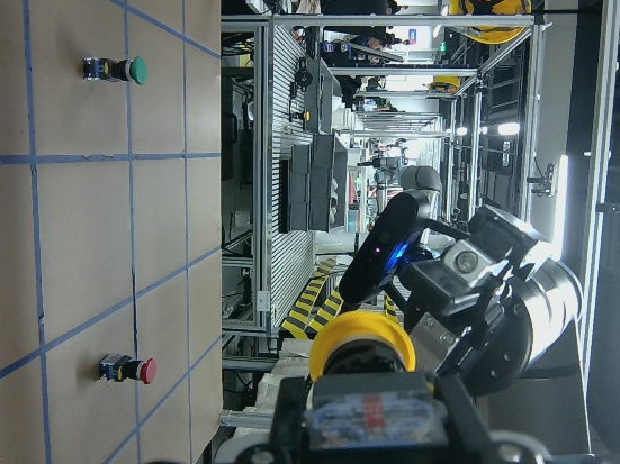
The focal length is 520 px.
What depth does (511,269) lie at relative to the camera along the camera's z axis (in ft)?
0.831

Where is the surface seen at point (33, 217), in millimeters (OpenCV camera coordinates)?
(-335, -18, 642)

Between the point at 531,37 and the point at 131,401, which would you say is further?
the point at 531,37

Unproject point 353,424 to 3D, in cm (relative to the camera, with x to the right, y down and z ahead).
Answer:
(1.1, 4.6, 12.5)

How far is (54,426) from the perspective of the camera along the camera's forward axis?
710 mm

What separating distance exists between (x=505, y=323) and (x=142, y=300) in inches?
30.59

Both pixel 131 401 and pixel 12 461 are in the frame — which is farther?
pixel 131 401

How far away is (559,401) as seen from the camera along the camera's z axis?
1.239ft

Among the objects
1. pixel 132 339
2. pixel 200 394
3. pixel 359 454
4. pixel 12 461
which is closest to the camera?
pixel 359 454

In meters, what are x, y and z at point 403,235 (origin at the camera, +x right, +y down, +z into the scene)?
(0.058, 0.002, 0.322)

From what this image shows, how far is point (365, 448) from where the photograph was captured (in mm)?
119

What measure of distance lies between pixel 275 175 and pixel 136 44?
1050 mm

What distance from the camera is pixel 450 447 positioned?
0.402 ft

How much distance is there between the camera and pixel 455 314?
0.322 metres

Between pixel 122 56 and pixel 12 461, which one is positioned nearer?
pixel 12 461

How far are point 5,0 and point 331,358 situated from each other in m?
0.601

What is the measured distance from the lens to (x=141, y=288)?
934 mm

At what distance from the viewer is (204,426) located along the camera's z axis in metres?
1.309

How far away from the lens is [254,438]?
6.71 inches

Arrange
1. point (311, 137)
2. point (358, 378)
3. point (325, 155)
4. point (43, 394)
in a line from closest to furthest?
point (358, 378) → point (43, 394) → point (325, 155) → point (311, 137)

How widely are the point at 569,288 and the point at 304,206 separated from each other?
175.3 cm

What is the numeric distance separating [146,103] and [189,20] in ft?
0.886

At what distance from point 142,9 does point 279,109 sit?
102.9cm
